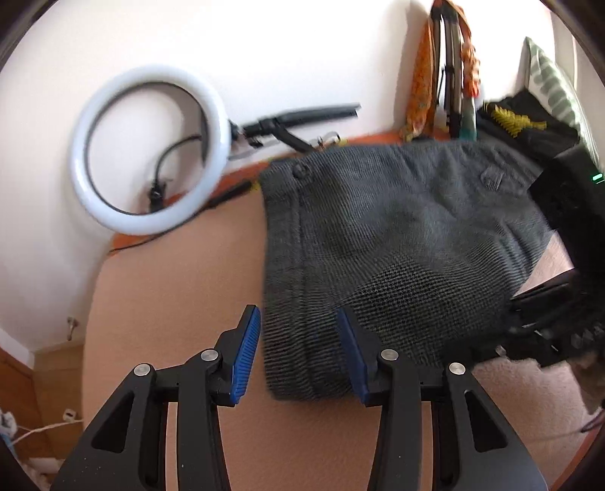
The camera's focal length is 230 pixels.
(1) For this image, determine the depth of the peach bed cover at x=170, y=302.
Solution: Approximately 8.4 inches
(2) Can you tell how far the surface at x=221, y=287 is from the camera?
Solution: Approximately 8.5 inches
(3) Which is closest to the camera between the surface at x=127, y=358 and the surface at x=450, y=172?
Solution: The surface at x=127, y=358
